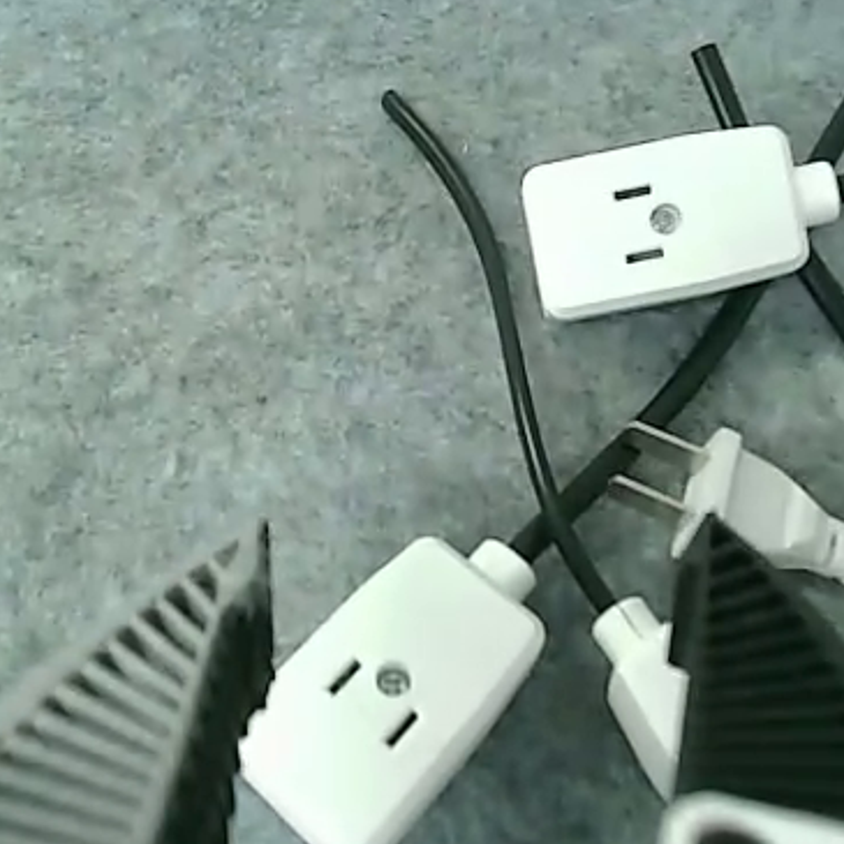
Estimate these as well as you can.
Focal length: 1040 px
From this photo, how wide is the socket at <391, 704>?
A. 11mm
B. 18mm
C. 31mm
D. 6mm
C. 31mm
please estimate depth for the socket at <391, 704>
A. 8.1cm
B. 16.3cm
B. 16.3cm
